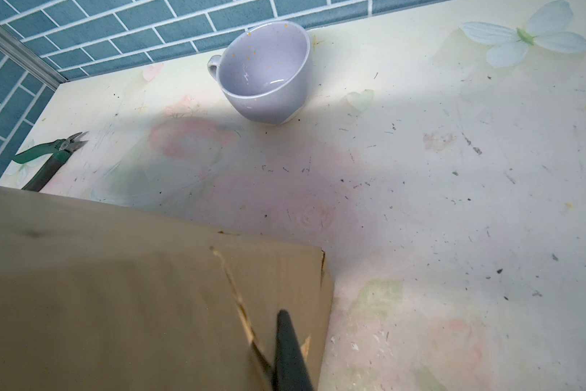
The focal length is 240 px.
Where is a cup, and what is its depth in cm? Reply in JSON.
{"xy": [262, 69], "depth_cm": 35.6}
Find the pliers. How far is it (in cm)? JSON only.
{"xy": [63, 147], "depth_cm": 48.2}
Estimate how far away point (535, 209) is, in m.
0.214
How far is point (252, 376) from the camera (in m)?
0.065
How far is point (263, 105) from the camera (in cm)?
27.9
